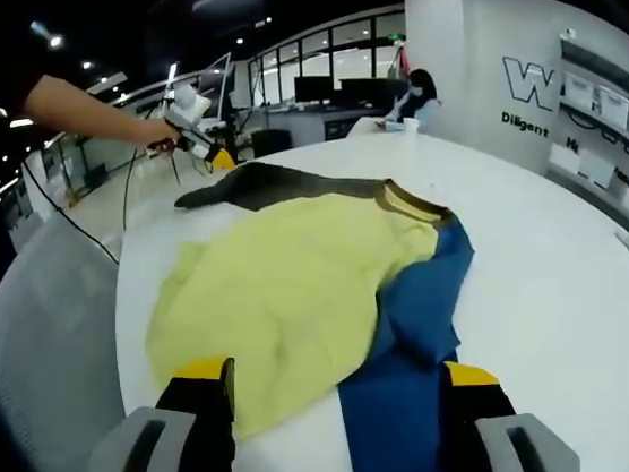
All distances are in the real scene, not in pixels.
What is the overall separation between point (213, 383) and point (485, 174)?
2.368 feet

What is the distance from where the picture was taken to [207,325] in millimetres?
205

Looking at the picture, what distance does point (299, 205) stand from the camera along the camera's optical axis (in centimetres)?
35.9

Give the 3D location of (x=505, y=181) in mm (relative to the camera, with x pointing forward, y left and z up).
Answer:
(489, -512, 161)

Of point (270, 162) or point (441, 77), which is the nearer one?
point (270, 162)

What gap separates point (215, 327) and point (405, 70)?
2.818m

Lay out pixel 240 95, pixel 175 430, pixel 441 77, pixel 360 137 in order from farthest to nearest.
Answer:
pixel 240 95, pixel 441 77, pixel 360 137, pixel 175 430

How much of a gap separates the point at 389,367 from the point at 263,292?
0.471 ft

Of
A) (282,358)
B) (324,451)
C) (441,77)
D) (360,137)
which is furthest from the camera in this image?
(441,77)

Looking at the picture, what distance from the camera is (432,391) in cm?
13.6

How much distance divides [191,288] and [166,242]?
0.166 metres

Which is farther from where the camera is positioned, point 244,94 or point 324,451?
point 244,94

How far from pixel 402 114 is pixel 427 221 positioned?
1970mm

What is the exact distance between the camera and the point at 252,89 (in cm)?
537.0

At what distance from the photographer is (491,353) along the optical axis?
15.1cm

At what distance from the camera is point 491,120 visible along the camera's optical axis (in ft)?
5.758

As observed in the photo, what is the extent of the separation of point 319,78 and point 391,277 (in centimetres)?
309.4

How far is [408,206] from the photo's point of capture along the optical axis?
359 mm

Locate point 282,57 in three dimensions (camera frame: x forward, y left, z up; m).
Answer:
(4.546, 0.856, 4.311)

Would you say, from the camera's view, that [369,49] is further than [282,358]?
Yes

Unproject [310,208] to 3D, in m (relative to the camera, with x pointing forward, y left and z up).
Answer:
(0.360, 0.006, 0.041)

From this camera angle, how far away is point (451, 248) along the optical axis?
0.250 metres

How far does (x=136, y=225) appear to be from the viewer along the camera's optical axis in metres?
0.425
